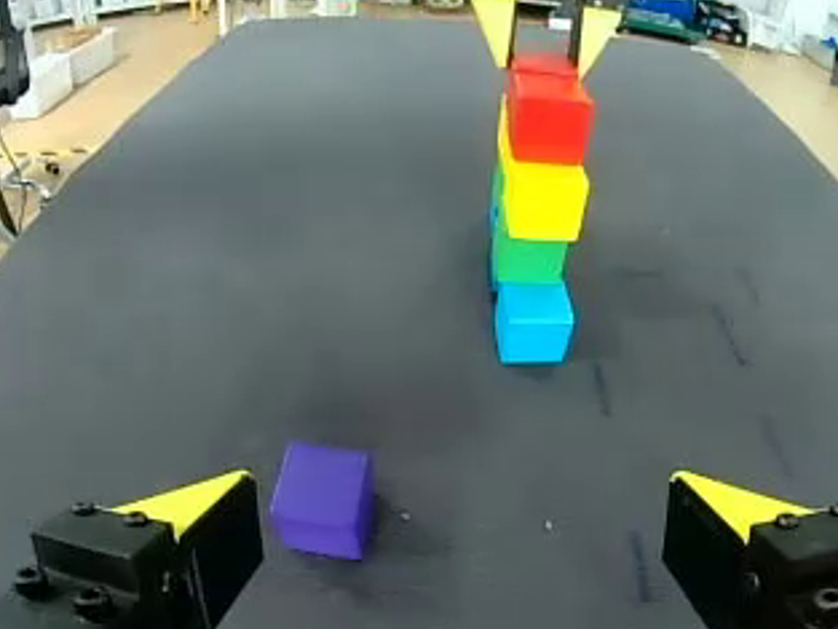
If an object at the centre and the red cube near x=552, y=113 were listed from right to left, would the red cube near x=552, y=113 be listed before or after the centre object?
Before
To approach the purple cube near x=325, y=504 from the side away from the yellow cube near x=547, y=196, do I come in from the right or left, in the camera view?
Left
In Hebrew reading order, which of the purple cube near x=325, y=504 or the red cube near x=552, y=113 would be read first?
The red cube
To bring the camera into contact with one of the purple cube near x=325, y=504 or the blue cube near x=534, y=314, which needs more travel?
The blue cube
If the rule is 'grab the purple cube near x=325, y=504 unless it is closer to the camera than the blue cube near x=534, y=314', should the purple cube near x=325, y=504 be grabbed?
No
